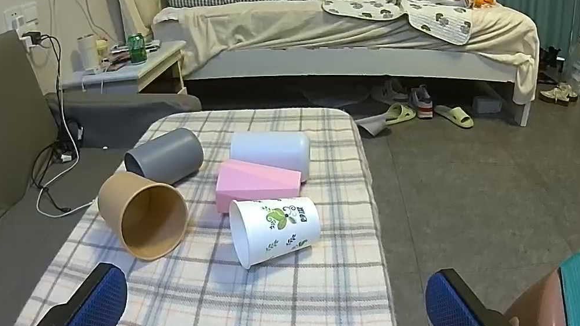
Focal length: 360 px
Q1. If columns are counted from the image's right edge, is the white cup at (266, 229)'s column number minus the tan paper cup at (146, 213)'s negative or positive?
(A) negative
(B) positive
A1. (A) negative

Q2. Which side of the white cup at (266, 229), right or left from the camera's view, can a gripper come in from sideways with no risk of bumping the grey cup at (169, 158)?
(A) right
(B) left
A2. (A) right

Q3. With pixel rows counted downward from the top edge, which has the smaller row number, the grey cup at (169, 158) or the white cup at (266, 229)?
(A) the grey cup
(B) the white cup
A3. (A) the grey cup

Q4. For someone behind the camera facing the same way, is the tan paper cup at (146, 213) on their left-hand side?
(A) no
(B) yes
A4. (B) yes

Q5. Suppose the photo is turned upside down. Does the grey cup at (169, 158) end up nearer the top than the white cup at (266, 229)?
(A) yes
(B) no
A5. (B) no

